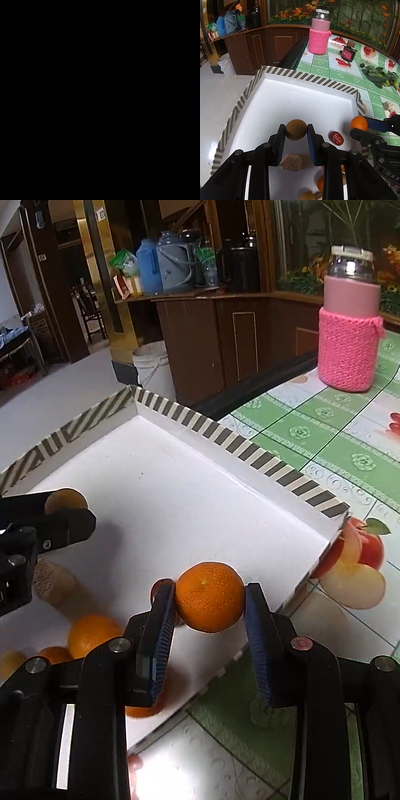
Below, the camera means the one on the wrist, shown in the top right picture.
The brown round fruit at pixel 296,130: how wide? 26 millimetres
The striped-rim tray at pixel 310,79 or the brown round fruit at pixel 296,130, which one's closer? the brown round fruit
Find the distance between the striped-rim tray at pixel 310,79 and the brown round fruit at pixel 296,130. 122 millimetres
